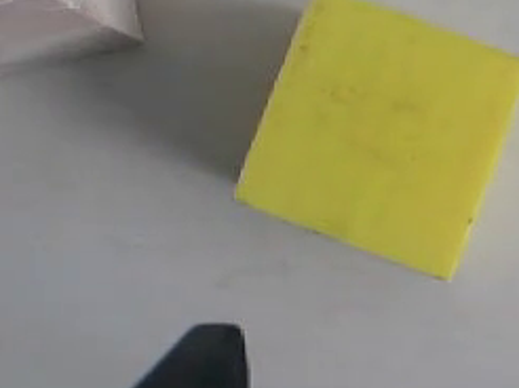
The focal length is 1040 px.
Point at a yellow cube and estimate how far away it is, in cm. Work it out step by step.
Location: (387, 119)
Edges: (274, 90), (491, 172)
Span in pixels = √((491 - 274)² + (172 - 90)²) = 232 px
True span ≈ 5.9 cm
Distance from the camera = focal length × true span / span in pixels = 1040 × 5.9 / 232 = 26.4 cm
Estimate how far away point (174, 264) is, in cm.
32.3
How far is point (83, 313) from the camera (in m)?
0.323
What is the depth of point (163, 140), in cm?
32.7
